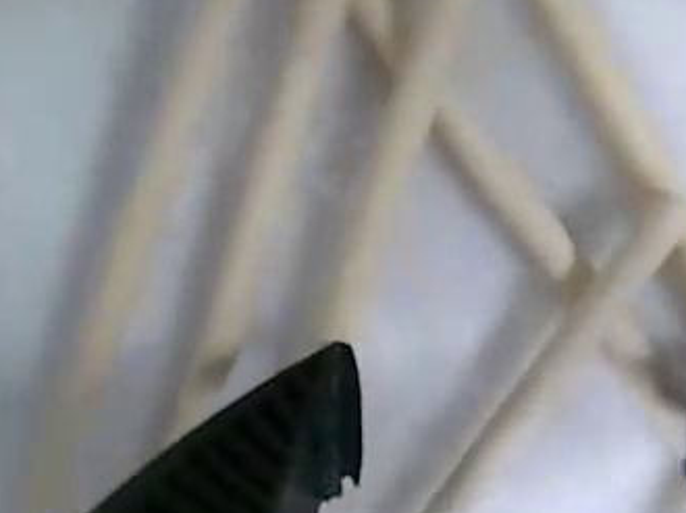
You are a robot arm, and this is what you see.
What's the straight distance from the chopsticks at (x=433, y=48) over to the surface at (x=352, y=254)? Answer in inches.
Around 1.1in.
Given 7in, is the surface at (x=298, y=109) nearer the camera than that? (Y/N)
Y
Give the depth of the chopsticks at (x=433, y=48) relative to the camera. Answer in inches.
Somewhere near 4.7in.
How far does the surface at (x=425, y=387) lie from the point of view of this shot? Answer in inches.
Looks like 5.1in.
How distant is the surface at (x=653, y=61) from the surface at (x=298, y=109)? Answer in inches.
They're about 1.8in apart.
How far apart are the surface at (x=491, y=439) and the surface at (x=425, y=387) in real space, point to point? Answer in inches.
approx 0.5in
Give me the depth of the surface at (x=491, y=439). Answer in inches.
It's roughly 5.1in from the lens.
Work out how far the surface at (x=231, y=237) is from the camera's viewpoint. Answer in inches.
It's roughly 5.0in from the lens.
